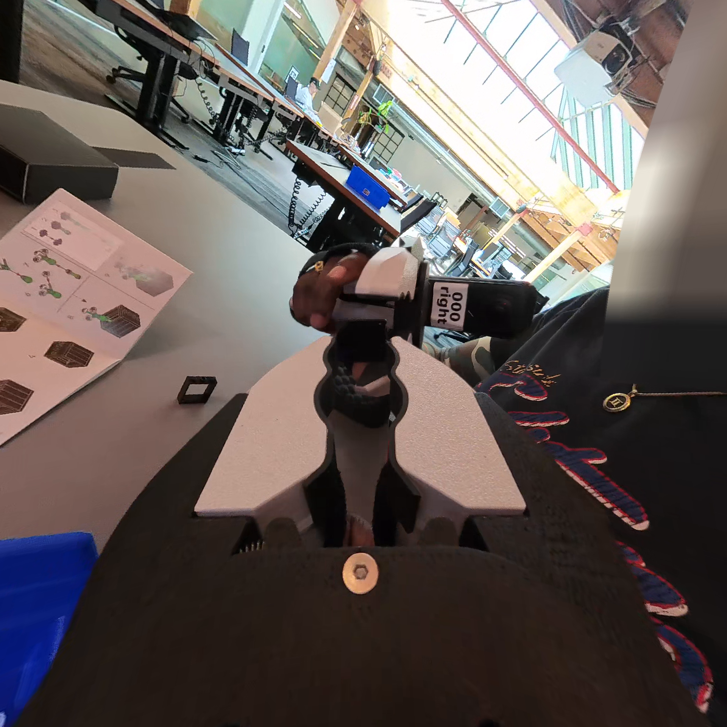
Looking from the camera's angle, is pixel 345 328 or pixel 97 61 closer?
pixel 345 328

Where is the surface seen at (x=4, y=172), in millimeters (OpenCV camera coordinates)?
(-360, -192, 306)

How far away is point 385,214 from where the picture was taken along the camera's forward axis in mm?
1997

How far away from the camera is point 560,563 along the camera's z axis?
0.054 metres

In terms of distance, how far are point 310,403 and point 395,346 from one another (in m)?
0.042

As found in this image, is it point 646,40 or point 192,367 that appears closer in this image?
point 192,367

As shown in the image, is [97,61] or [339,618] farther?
[97,61]

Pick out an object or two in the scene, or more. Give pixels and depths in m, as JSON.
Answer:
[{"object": "open paper instruction booklet", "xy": [74, 299], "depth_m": 0.257}, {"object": "grey worktop", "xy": [220, 251], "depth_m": 0.504}]

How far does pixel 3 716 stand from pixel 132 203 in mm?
531

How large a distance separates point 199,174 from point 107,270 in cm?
56.4

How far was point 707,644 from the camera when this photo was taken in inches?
6.17

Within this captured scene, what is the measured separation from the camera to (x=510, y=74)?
4761 mm

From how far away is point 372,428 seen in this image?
0.420 metres

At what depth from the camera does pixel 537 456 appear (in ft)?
0.241

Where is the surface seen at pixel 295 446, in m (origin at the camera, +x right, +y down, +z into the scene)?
(-0.017, 0.021, 0.076)

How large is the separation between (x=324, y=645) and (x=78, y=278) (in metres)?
0.340

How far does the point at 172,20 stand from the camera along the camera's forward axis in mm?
1879

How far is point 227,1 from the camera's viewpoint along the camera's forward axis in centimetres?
420.4
